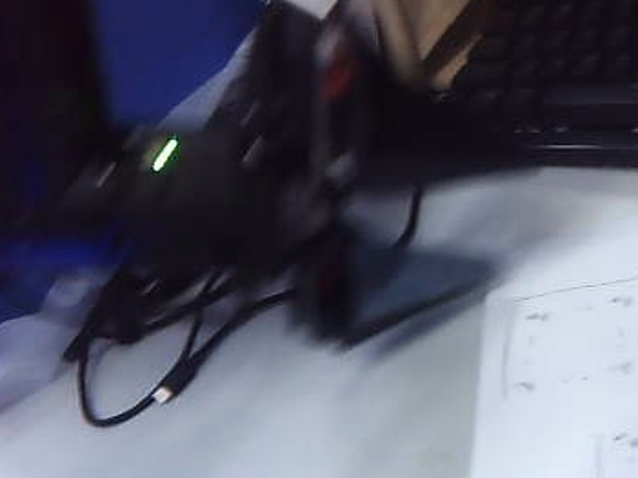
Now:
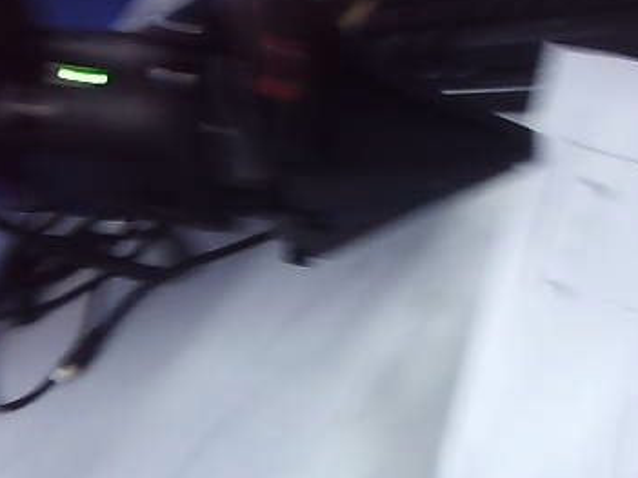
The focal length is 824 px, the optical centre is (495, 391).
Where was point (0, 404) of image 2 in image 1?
[102, 418]
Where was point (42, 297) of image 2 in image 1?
[147, 317]
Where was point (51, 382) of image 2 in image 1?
[152, 401]
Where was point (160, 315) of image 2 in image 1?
[256, 343]
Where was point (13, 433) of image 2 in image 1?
[111, 447]
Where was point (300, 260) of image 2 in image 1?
moved
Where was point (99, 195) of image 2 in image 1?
moved
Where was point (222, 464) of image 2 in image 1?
out of view
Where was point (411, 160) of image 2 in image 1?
moved
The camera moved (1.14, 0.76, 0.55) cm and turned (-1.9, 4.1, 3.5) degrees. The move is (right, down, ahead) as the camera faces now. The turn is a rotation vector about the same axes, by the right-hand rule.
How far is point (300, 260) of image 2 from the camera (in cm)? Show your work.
Match in image 1: it moved, so can't triangulate
Depth ~ 29.2 cm
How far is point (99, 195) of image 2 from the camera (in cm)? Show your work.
Match in image 1: it moved, so can't triangulate
Depth ~ 24.6 cm
